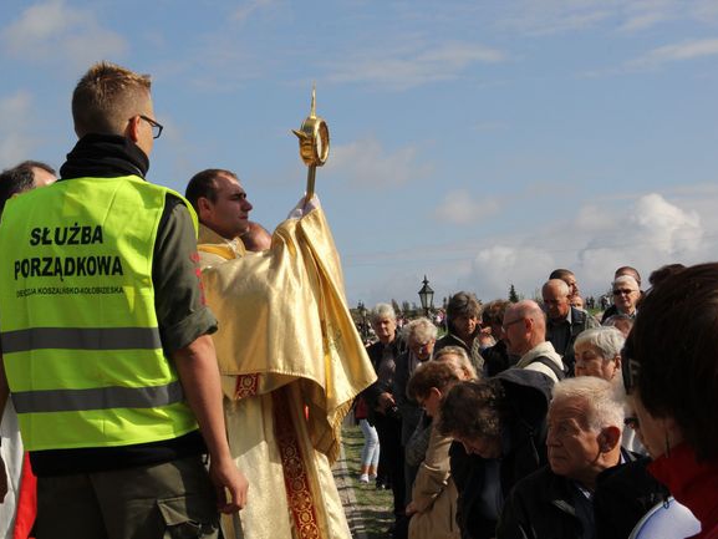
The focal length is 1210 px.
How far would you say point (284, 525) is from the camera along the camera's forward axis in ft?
17.8

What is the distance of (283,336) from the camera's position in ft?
17.3

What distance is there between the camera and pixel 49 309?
364 cm

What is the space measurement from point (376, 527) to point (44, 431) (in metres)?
7.14

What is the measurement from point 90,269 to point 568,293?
636 centimetres

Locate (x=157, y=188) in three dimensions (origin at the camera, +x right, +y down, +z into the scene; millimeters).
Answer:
(-618, -248, 3691)

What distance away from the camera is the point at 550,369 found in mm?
6186

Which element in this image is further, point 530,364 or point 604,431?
point 530,364

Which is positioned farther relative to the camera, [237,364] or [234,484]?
[237,364]

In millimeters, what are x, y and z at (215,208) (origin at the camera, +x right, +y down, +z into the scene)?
(-696, -297, 5858)

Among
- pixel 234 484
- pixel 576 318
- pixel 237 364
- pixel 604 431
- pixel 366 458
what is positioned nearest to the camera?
pixel 234 484

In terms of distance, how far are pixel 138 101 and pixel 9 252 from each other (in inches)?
25.4

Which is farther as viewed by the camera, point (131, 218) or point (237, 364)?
point (237, 364)

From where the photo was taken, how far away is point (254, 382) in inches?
212

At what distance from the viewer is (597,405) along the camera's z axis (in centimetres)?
423

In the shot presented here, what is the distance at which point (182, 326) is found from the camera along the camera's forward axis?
3.59 meters

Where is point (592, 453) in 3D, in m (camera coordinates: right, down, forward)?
(0.81, 0.64, 4.21)

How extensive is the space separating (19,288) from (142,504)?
2.58ft

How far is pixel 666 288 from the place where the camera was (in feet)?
6.04

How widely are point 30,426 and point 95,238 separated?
2.00 feet

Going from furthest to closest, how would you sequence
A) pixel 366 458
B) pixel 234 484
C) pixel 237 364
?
pixel 366 458 > pixel 237 364 > pixel 234 484

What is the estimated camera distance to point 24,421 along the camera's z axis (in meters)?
3.70

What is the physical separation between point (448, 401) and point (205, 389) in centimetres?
174
